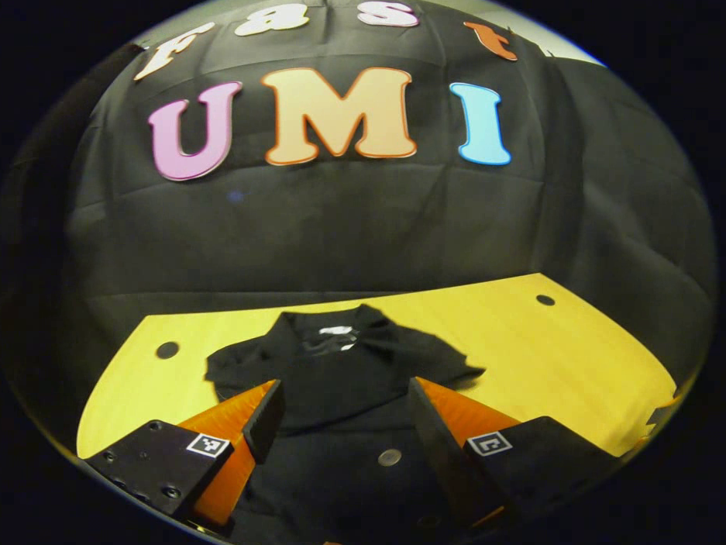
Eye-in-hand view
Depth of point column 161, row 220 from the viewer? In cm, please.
45.6
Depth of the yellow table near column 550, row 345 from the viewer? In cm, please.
32.8
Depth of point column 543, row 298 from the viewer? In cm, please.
48.3
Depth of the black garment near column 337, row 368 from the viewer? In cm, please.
30.1
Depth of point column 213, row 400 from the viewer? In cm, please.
23.0
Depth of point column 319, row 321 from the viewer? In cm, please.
42.3
